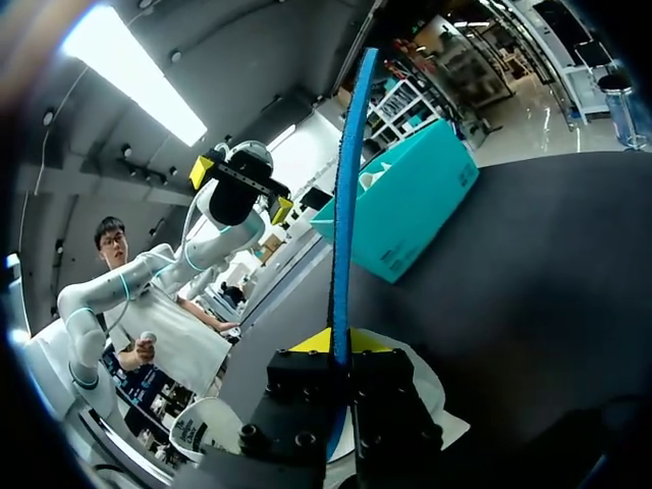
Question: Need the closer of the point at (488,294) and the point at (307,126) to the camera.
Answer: the point at (488,294)

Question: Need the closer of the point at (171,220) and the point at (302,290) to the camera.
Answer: the point at (302,290)

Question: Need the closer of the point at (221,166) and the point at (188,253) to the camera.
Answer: the point at (221,166)

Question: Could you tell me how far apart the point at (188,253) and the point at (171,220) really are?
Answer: 501.6 cm

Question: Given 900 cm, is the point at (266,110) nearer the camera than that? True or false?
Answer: true

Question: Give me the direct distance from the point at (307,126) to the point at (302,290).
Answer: 472.7 cm

